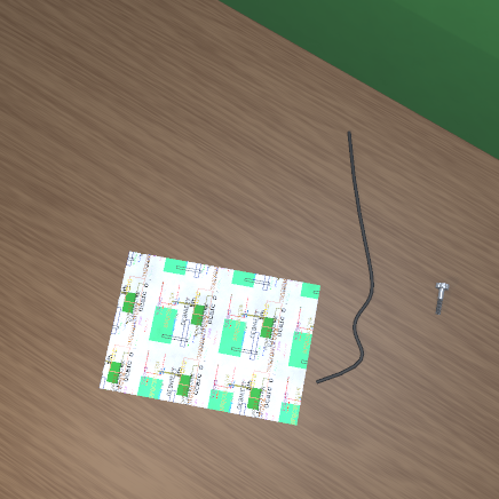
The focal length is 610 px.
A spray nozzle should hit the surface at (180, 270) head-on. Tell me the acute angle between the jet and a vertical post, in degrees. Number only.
0
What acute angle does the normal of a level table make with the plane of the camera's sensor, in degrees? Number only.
78
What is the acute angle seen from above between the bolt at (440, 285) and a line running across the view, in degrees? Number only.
78
